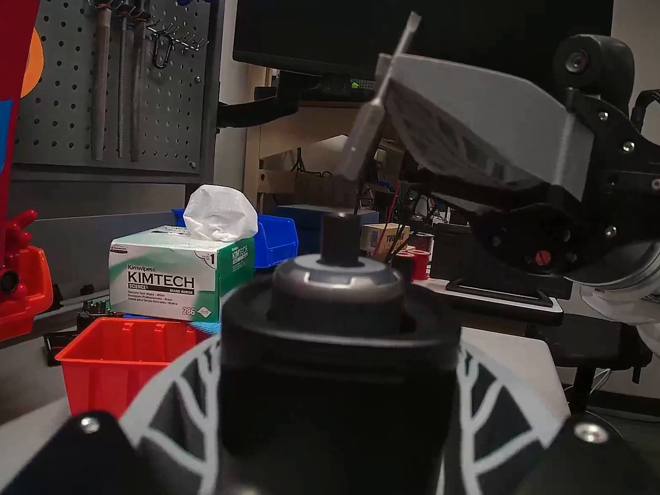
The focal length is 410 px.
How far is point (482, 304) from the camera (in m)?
0.86
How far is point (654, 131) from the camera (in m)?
2.00
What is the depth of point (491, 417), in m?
0.08
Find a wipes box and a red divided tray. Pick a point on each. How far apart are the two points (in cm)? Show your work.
Wipes box: at (173, 275), depth ≈ 39.5 cm
Red divided tray: at (110, 348), depth ≈ 39.0 cm
Difference across the image ≈ 9.9 cm
Depth difference = 39.5 - 39.0 = 0.5 cm
Total distance = √(difference across the image² + depth difference²) = √(9.9² + 0.5²) = 9.9 cm
